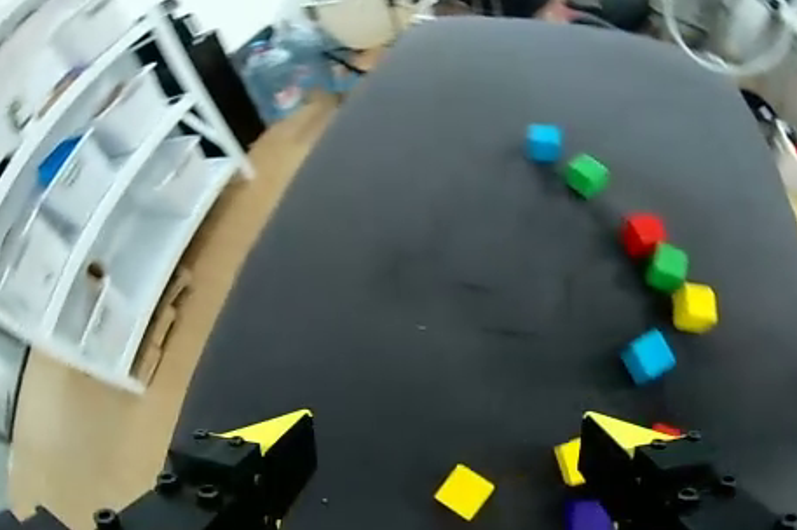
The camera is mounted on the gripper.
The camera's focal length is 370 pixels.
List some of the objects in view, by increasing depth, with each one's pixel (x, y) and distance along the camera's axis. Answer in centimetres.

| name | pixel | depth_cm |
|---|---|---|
| yellow cube | [463, 490] | 22.7 |
| yellow cube | [567, 454] | 22.8 |
| blue cube | [649, 356] | 25.2 |
| yellow cube | [694, 305] | 26.4 |
| green cube | [667, 271] | 28.3 |
| red cube | [642, 232] | 30.5 |
| green cube | [585, 175] | 34.6 |
| blue cube | [543, 140] | 37.5 |
| white shelf | [150, 248] | 123.8 |
| plastic water bottle | [271, 74] | 157.8 |
| plastic water bottle | [304, 42] | 161.2 |

